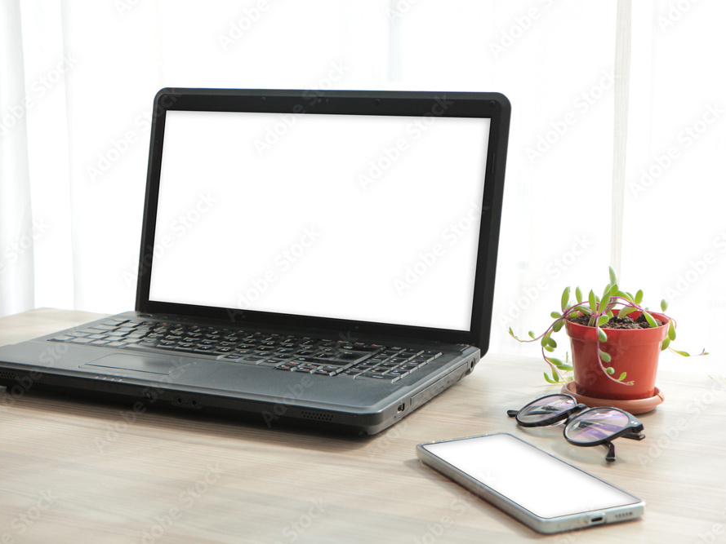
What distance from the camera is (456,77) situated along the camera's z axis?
1.69 meters

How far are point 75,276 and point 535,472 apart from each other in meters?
1.78

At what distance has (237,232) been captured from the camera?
103cm

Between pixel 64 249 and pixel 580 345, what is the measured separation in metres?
1.77

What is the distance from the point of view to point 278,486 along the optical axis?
612 millimetres

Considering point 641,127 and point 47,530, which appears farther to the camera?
point 641,127

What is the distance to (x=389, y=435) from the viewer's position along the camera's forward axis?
2.38ft

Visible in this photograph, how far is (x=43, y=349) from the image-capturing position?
88 cm

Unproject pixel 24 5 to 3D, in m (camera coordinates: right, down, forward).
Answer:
(-0.96, -0.76, 2.07)

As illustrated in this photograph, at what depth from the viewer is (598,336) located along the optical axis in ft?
2.52

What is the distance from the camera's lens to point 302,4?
180 cm

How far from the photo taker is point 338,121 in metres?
1.00

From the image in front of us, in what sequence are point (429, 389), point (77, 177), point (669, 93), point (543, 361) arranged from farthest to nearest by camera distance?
1. point (77, 177)
2. point (669, 93)
3. point (543, 361)
4. point (429, 389)

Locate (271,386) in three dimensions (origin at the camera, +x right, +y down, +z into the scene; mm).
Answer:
(-93, 117, 745)

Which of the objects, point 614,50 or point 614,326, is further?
point 614,50

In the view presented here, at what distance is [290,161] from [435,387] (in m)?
0.40

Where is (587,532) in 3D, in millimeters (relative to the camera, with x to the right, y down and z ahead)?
(164, 191, 538)

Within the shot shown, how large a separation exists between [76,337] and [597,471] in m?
0.64

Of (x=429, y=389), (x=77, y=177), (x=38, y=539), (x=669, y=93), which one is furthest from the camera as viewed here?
(x=77, y=177)

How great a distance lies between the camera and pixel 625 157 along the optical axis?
1566 millimetres

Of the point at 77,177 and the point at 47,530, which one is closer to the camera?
the point at 47,530

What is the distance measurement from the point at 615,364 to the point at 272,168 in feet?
1.71

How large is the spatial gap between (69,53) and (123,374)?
1.55 meters
